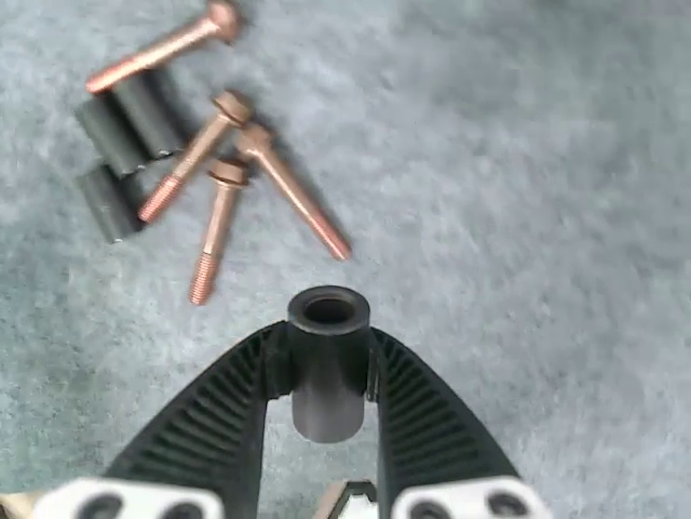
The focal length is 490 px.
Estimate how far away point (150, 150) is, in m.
0.215
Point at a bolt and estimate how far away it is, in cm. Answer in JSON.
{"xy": [233, 114], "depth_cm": 20.9}
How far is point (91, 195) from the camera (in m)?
0.221
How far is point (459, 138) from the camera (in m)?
0.223
